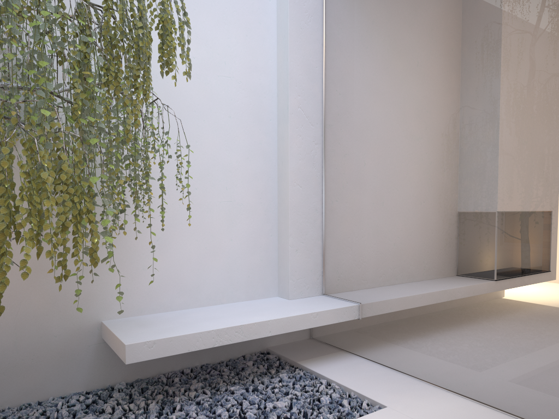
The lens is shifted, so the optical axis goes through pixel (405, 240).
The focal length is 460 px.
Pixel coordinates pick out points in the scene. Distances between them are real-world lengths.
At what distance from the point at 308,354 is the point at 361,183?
1.31 m

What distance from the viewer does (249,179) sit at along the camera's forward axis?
134 inches

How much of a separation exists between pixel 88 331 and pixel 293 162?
168cm

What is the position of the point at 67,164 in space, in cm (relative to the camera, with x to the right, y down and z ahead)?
(-109, -24, 146)

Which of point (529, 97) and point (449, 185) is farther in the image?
point (449, 185)

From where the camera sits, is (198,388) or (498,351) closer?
(498,351)

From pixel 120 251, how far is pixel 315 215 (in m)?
1.30

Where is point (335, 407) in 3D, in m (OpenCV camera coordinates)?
(-0.39, 0.93, 2.55)

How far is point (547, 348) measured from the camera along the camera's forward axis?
7.14 ft

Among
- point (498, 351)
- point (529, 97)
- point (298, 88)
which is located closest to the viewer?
point (529, 97)

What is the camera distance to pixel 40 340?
8.61 ft

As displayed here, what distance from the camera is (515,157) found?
228cm

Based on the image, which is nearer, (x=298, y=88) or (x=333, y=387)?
(x=333, y=387)

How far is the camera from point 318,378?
2.97m

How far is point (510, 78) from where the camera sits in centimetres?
228

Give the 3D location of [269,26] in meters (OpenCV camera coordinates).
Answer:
(-1.07, -1.60, 3.43)

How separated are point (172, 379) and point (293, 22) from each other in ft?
8.53

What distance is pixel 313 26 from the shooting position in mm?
3467

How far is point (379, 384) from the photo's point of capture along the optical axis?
9.14ft

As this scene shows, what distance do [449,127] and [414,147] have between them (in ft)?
0.98

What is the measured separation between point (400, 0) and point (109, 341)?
104 inches

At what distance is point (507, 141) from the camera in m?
2.30

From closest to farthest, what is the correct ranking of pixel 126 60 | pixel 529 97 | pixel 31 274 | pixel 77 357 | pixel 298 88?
pixel 126 60 → pixel 529 97 → pixel 31 274 → pixel 77 357 → pixel 298 88
